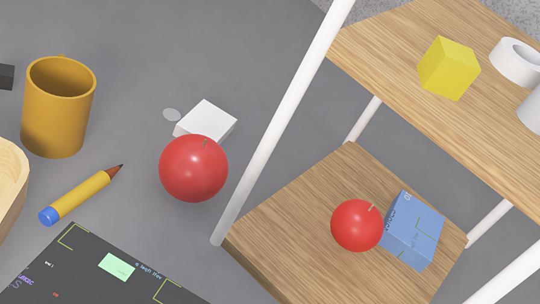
Q1. what's the real distance the box at (411, 231) to the block at (448, 68)
Tell me briefly.
A1. I'd say 31.6 centimeters.

Q2. What is the direct line distance between the coin at (171, 114) and the surface at (345, 61)? Tell me briefly.
A2. I'd say 35.4 centimeters.

Q3. How far off is the coin at (171, 114) from whoever took this picture? Tell me briefly.
A3. The camera is 71.0 centimeters from the coin at (171, 114).

Q4. I'd like the distance from the camera to the block at (448, 68). Tell me briefly.
A4. Approximately 40.0 centimeters.

Q5. What's the depth of the surface at (192, 288) in this frame? Tell me briefly.
A5. Estimated at 54.0 centimeters.

Q6. What is the depth value of the box at (411, 231)? Tell me briefly.
A6. 66.7 centimeters from the camera.

Q7. Determine the distance from the surface at (276, 159) to the surface at (76, 117). Tell me briefly.
A7. I get 28.1 centimeters.

